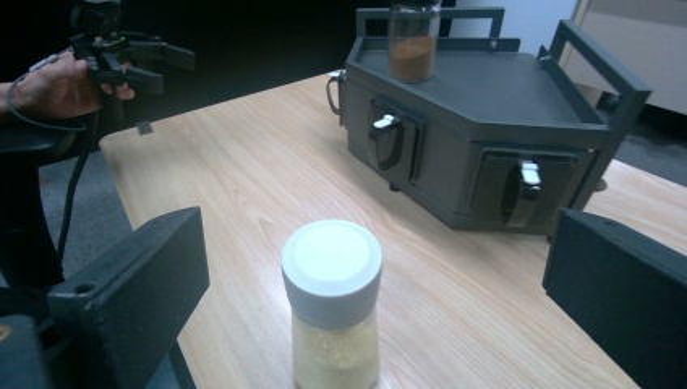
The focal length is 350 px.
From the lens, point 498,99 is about 45 centimeters away.
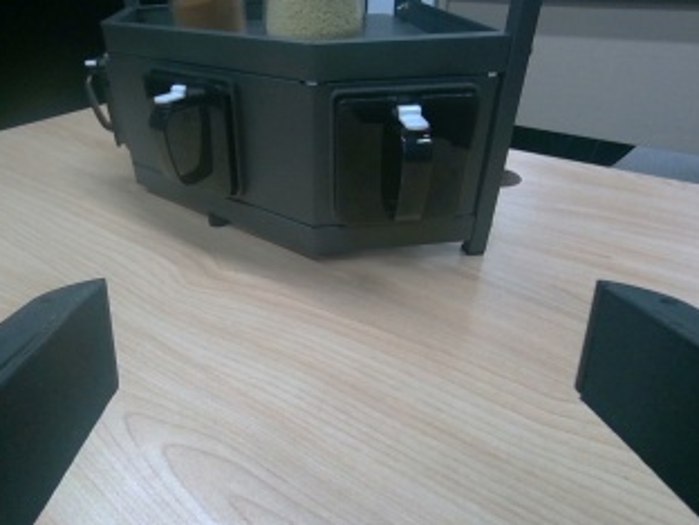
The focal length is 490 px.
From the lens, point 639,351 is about 9 centimeters away.
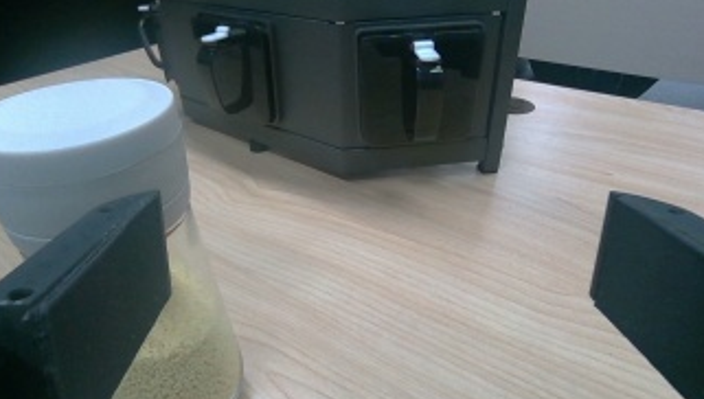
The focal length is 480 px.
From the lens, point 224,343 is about 19 centimeters away.
